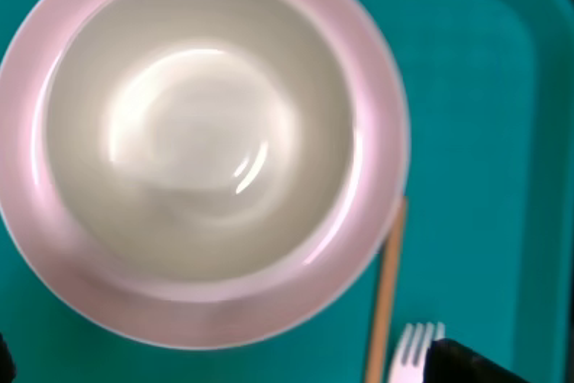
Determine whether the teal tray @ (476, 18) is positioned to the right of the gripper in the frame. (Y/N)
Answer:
Y.
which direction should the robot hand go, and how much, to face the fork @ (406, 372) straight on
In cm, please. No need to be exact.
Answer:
9 to the right, 10 down
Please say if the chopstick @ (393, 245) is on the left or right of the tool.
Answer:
right
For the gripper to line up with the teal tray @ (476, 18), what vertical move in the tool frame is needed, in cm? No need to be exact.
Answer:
5 up
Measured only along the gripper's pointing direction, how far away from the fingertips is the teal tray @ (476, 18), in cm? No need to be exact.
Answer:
18
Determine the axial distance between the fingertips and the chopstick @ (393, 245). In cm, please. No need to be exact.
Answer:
12
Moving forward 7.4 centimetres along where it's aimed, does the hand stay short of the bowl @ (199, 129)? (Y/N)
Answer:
Y.
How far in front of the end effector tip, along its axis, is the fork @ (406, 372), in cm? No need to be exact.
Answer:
9
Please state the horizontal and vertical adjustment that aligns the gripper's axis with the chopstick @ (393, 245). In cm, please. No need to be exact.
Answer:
8 to the right, 5 down
